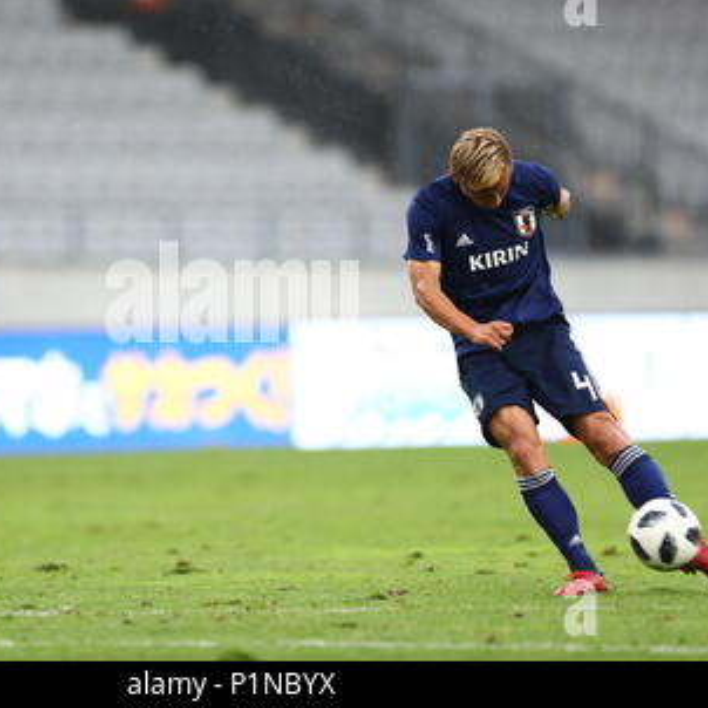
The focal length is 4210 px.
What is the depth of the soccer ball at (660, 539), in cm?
1715.6
